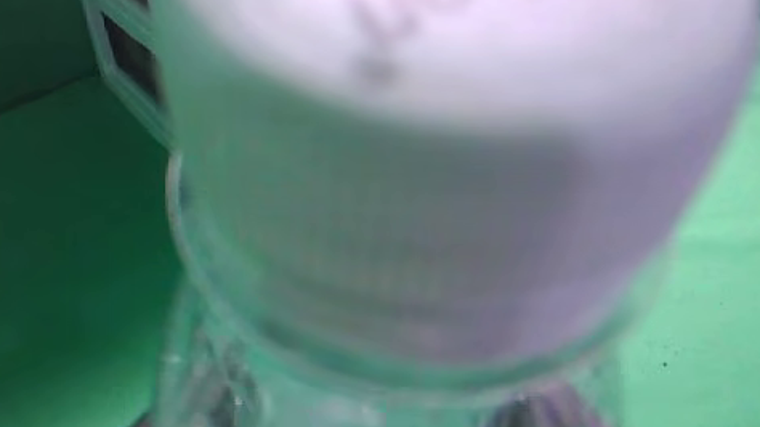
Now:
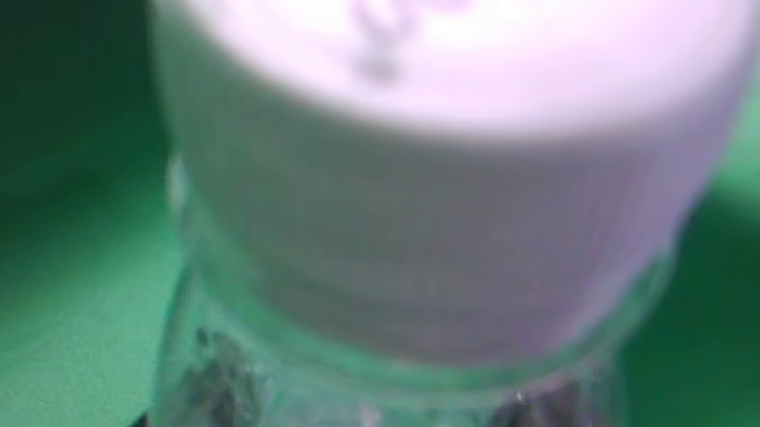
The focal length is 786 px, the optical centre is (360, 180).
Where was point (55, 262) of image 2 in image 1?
[83, 399]
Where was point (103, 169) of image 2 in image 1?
[130, 313]
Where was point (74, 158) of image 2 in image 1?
[104, 302]
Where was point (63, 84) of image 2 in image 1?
[96, 235]
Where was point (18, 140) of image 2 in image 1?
[54, 286]
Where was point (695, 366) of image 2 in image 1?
out of view
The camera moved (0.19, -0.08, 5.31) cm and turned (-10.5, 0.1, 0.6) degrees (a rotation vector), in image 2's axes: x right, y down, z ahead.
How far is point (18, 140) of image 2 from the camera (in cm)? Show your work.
Match in image 1: (54, 286)
Lens distortion: small
With the camera's turn undone = (54, 286) rotated by (10.5, -0.1, -0.6) degrees = (55, 144)
Shift in x = 55 - 18 = 37 px
Pixels from centre = 55 - 360 = -305 px
Depth = (focal length · move right - pixels from centre · move ahead) / shift = (786 · 0.19 - (-305) · 5.31) / 37 = (149.34 - (-1619.55)) / 37 = 1768.89 / 37 = 47.8 cm
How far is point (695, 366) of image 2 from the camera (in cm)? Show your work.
Match in image 1: out of view, so can't triangulate
Estimated depth ≈ 34.4 cm
